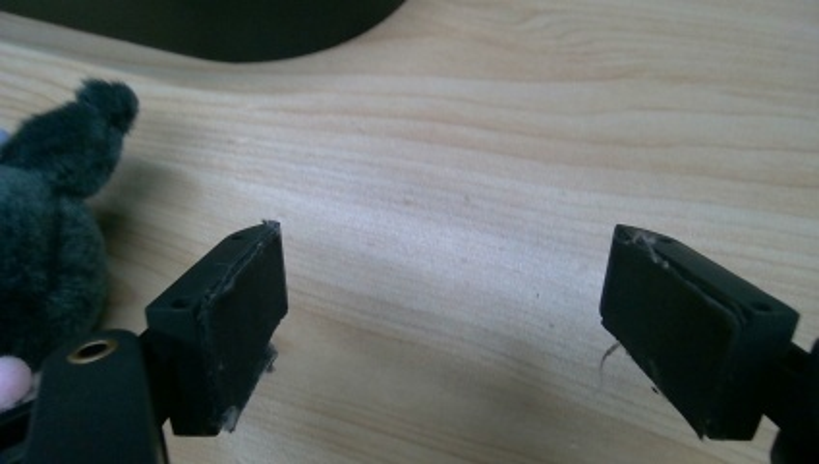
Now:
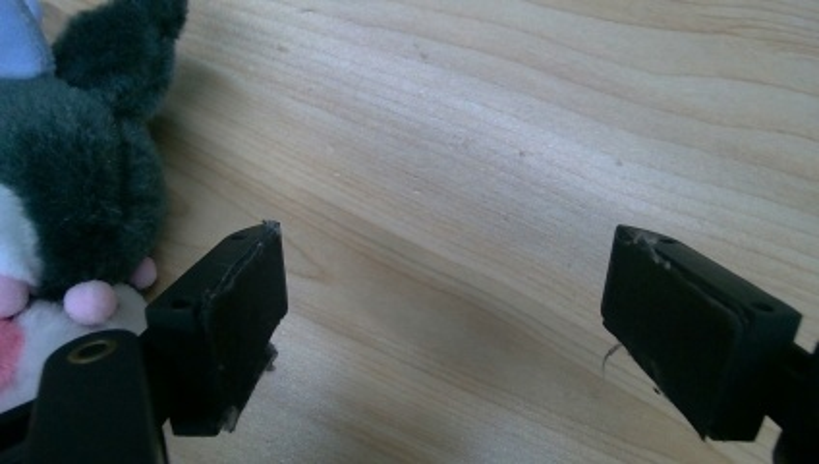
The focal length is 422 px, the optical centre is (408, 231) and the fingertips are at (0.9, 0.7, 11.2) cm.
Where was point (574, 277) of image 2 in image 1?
[548, 307]
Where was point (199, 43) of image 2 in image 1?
[154, 147]
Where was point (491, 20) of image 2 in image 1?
[417, 94]
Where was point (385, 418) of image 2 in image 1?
out of view
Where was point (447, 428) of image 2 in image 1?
out of view
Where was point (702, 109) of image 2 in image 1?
[624, 137]
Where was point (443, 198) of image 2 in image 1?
[396, 248]
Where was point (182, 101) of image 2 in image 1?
[134, 196]
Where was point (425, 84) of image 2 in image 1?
[366, 151]
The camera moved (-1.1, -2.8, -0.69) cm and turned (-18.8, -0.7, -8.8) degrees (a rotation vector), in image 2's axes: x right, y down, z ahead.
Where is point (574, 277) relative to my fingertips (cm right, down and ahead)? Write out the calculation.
Match in image 1: (548, 307)
Lens distortion: small
Corrected for the turn = (548, 307) rotated by (18.8, 0.7, 8.8) degrees = (549, 189)
Shift in y = 189 - 277 = -88 px
Pixels from centre = 189 - 231 = -42 px
Depth = (focal length × move down - pixels from centre × move ahead) / shift = (422 × (-2.8) - (-42) × (-0.69)) / (-88) = (-1181.6 - 28.98) / (-88) = -1210.58 / (-88) = 13.8 cm
Right of the camera = (x - centre x) × depth / focal length = (574 - 408) × 13.8 / 422 = 5.4 cm
Down from the camera = (y - centre y) × depth / focal length = (277 - 231) × 13.8 / 422 = 1.5 cm
From the fingertips = (right, down, depth) - fingertips = (5.4, 1.5, 13.8) - (0.9, 0.7, 11.2) = (4.5, 0.8, 2.6) cm
Would closing now pinch that exact spot? no
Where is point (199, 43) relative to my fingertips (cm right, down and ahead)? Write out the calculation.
Match in image 1: (154, 147)
Lens distortion: small
Corrected for the turn = (154, 147) rotated by (18.8, 0.7, 8.8) degrees = (153, -57)
Shift in y = -57 - 43 = -100 px
Pixels from centre = -57 - 231 = -288 px
Depth = (focal length × move down - pixels from centre × move ahead) / shift = (422 × (-2.8) - (-288) × (-0.69)) / (-100) = (-1181.6 - 198.72) / (-100) = -1380.32 / (-100) = 13.8 cm
Right of the camera = (x - centre x) × depth / focal length = (199 - 408) × 13.8 / 422 = -6.8 cm
Down from the camera = (y - centre y) × depth / focal length = (43 - 231) × 13.8 / 422 = -6.1 cm
From the fingertips = (right, down, depth) - fingertips = (-6.8, -6.1, 13.8) - (0.9, 0.7, 11.2) = (-7.7, -6.8, 2.6) cm
Would closing now pinch that exact spot? no
